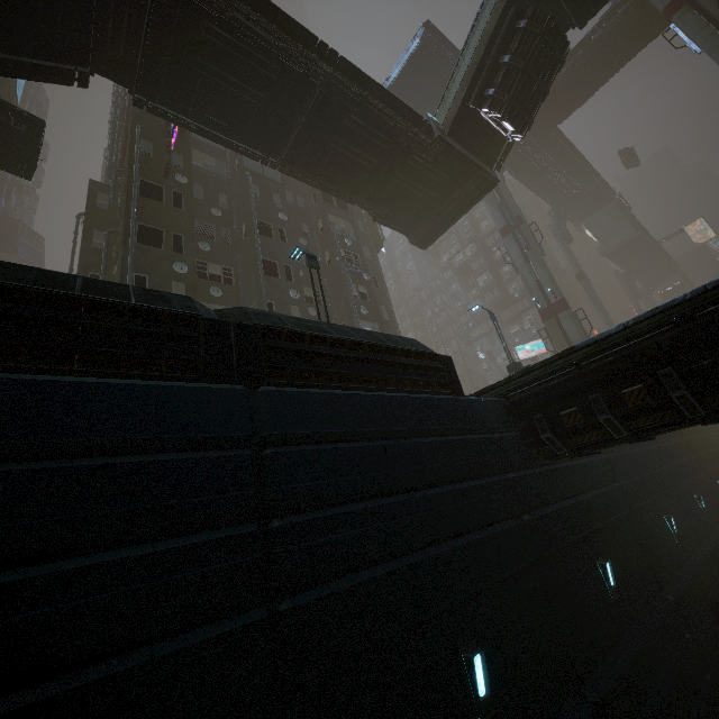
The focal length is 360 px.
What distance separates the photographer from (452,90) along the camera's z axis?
18.4 metres

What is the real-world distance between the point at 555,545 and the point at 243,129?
18814 mm

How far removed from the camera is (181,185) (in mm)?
19266

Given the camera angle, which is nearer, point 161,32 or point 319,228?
point 161,32

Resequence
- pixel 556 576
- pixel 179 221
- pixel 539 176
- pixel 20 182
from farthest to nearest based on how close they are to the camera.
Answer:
pixel 20 182
pixel 539 176
pixel 179 221
pixel 556 576

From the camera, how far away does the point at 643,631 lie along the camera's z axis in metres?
8.77

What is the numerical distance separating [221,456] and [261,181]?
23.3 m

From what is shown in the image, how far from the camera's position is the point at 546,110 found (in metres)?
34.6

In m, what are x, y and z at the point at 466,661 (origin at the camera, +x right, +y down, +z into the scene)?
(1.67, 4.68, 5.58)

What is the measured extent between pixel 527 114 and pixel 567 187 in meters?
32.0

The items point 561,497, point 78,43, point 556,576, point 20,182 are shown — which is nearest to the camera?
point 556,576

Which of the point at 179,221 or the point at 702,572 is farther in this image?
the point at 179,221

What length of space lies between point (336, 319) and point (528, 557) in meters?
18.3

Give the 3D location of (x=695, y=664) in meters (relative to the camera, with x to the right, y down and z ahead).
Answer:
(8.82, 7.99, 9.42)

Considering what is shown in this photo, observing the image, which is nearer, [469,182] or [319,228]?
[469,182]

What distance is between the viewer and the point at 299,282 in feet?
70.2

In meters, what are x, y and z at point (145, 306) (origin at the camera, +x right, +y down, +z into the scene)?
(-3.24, -0.81, 5.44)

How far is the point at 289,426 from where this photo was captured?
17.7 feet

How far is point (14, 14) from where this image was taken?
10.7 metres

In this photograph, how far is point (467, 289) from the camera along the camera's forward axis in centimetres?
5891

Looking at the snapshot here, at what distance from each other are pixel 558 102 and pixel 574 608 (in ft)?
138

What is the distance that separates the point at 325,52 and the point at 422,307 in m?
53.4

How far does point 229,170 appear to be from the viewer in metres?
23.8
